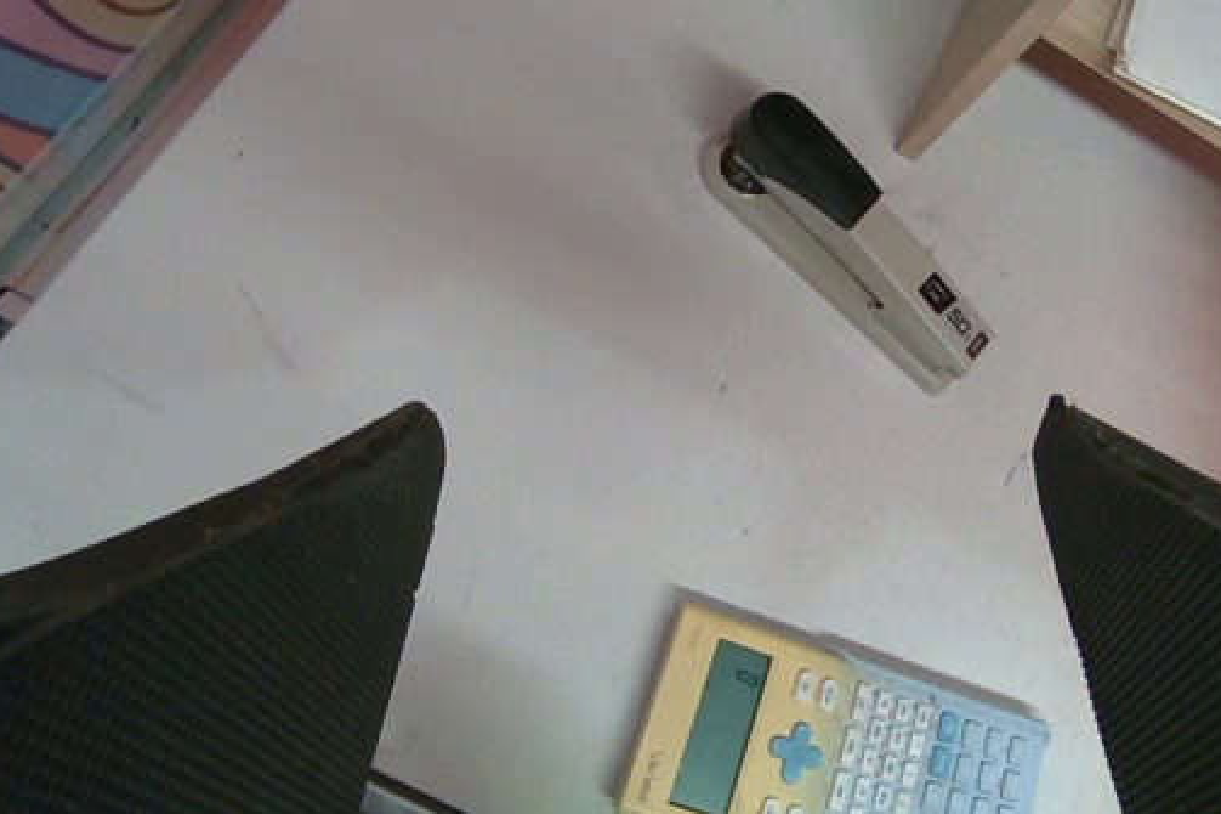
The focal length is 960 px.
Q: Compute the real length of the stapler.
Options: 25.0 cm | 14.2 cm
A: 14.2 cm
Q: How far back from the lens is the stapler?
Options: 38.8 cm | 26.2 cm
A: 38.8 cm
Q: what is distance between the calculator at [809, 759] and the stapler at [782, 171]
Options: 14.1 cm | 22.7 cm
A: 22.7 cm
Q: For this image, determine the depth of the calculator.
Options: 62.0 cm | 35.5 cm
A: 35.5 cm
